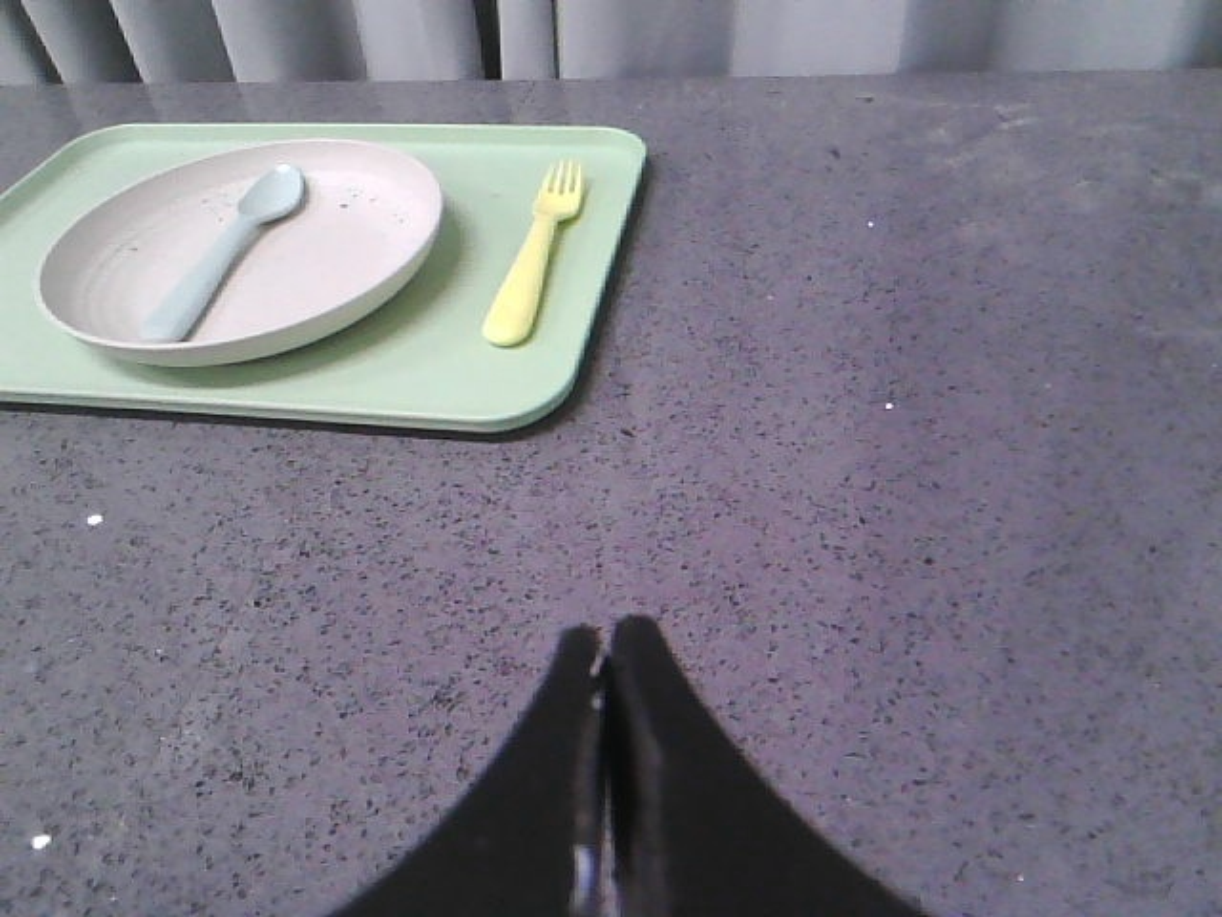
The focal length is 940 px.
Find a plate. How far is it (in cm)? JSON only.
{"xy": [325, 266], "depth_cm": 48.8}
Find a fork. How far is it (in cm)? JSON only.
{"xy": [558, 201], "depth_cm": 51.2}
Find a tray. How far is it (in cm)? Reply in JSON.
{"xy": [413, 363], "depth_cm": 42.4}
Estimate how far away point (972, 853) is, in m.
0.251
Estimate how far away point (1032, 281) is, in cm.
43.5
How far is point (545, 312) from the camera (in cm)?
44.4
